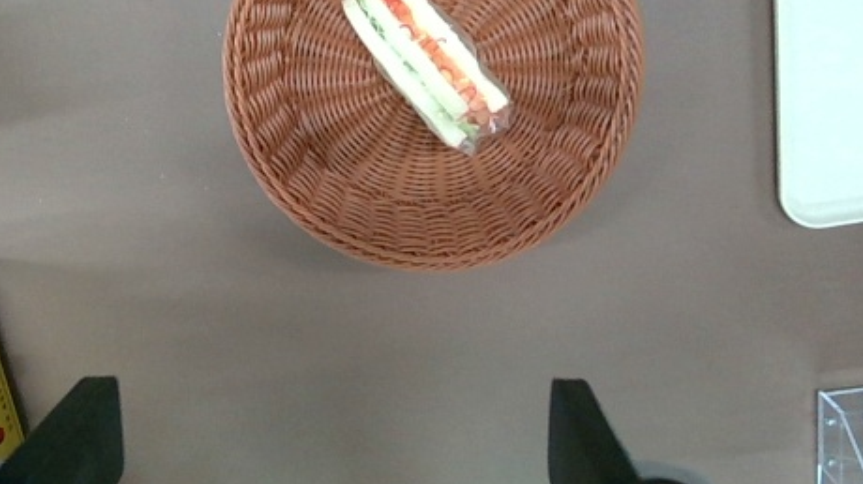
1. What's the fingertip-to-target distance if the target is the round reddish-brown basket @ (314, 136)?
0.413 metres
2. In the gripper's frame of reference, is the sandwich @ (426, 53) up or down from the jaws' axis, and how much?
Up by 0.066 metres
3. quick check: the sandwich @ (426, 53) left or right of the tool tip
Right
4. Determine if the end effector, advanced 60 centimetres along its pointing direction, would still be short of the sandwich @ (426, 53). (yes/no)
No
